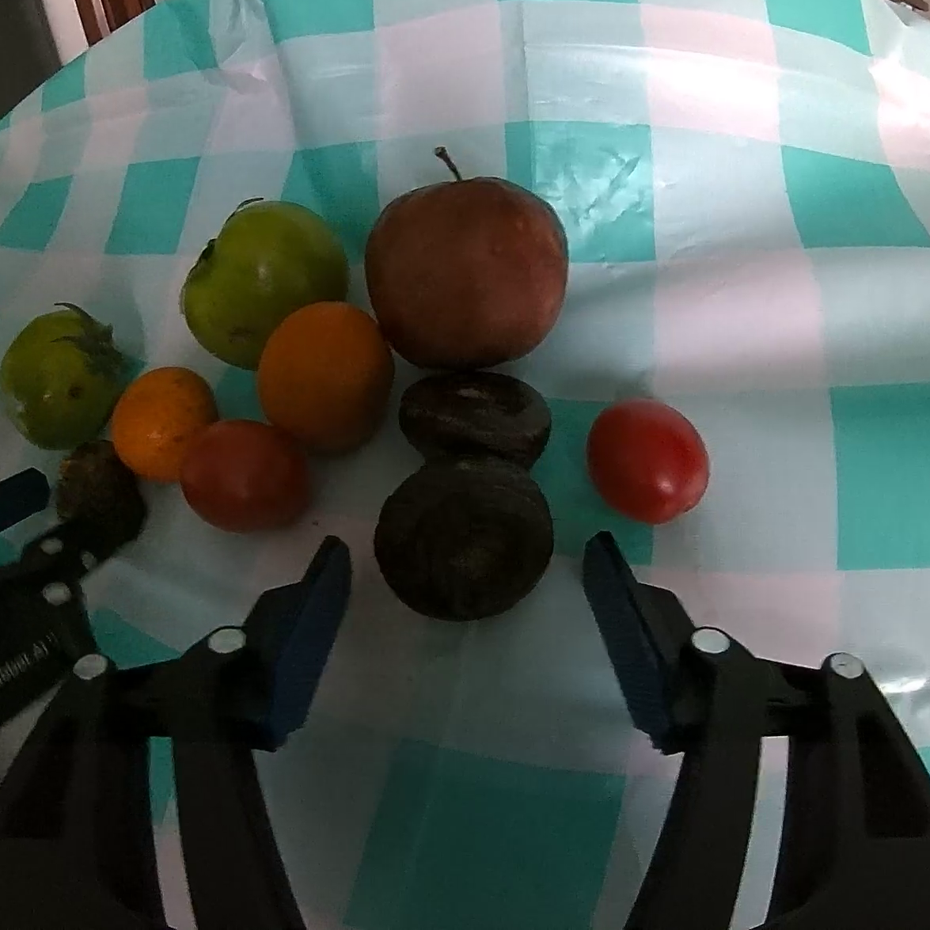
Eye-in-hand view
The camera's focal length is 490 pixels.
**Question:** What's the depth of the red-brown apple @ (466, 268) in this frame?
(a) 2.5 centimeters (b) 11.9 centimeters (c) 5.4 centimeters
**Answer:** (b) 11.9 centimeters

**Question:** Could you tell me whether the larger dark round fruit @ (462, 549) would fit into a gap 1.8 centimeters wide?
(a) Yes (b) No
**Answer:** (b) No

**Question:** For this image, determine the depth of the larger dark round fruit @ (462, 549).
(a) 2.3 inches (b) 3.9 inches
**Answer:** (b) 3.9 inches

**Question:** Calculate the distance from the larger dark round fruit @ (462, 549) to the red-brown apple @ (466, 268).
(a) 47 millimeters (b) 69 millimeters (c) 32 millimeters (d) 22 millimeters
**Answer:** (b) 69 millimeters

